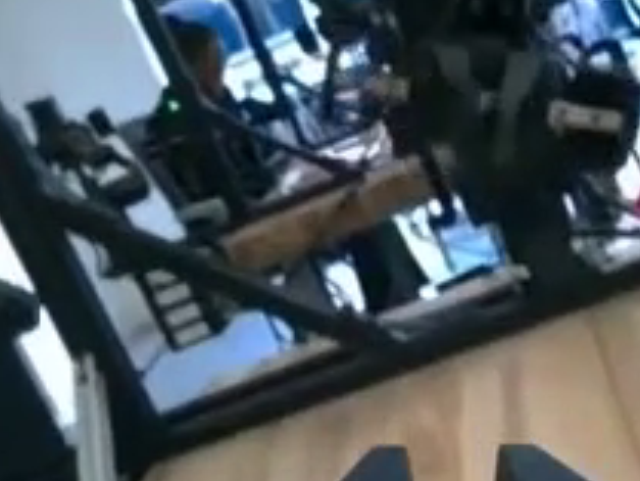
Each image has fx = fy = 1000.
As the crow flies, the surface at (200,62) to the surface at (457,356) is 61.7 in.
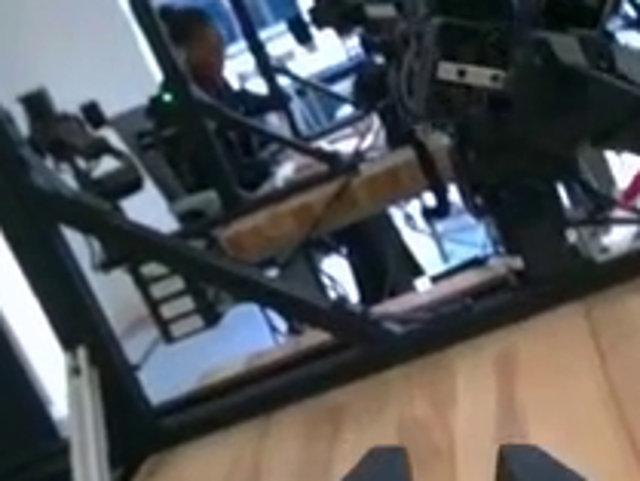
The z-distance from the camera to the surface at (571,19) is 23.0 in.
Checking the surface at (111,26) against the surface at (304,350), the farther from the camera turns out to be the surface at (111,26).
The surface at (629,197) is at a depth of 29.4 in.
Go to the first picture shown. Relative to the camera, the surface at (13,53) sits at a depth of 138.4 in.
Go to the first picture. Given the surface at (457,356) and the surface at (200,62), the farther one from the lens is the surface at (200,62).
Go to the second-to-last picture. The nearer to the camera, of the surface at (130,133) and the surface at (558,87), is the surface at (558,87).
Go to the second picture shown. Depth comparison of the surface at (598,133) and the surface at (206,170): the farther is the surface at (206,170).
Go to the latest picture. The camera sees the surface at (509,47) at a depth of 22.5 in.
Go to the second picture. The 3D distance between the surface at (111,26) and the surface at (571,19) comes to 122.1 in.
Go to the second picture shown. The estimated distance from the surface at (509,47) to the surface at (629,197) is 9.1 in.
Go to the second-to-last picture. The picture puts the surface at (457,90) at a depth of 22.8 in.
